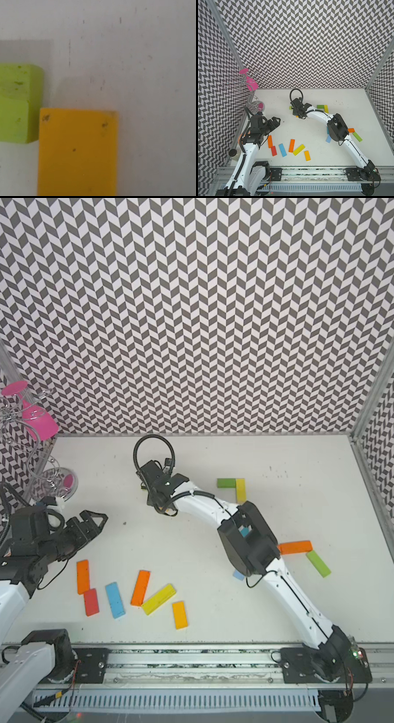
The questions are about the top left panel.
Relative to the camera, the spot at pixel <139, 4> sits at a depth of four inches.
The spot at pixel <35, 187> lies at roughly four inches from the camera.
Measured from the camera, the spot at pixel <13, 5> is four inches away.
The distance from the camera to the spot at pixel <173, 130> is four inches.
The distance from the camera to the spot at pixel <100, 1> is four inches.
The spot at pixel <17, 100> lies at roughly three inches from the camera.
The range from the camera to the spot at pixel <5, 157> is four inches.
